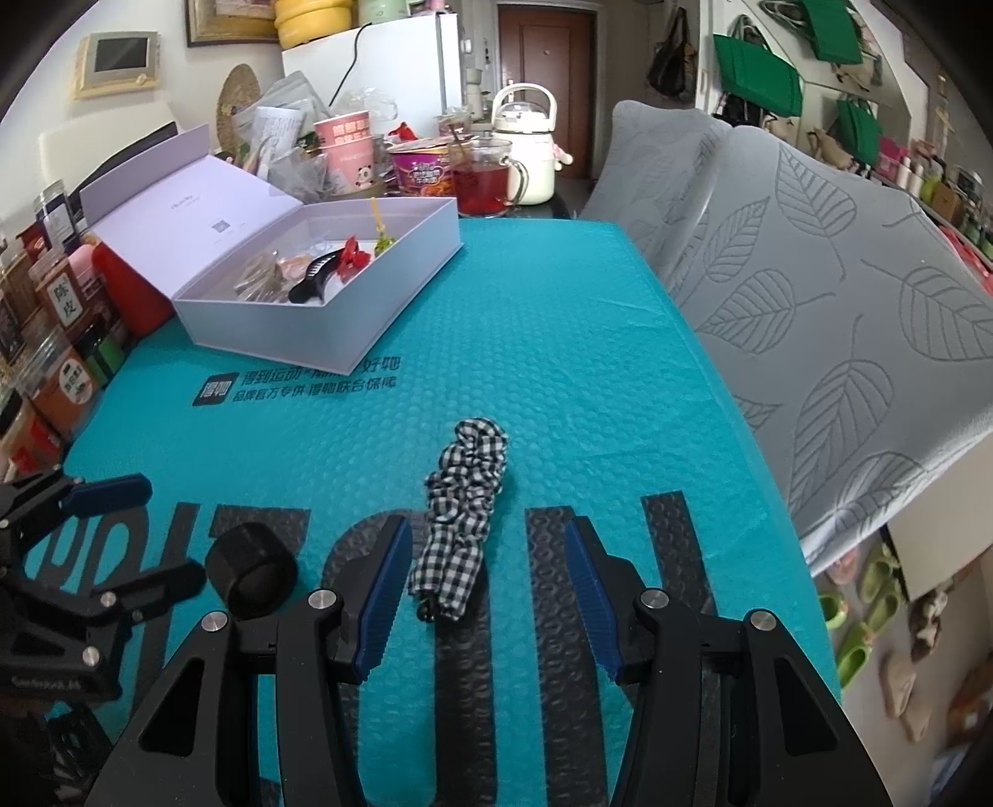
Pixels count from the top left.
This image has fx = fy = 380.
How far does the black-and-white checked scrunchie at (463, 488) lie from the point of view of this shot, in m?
0.17 m
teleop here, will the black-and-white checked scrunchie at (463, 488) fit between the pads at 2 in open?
Yes
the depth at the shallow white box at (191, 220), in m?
0.30 m
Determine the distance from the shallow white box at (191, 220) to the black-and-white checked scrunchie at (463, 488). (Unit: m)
0.45 m
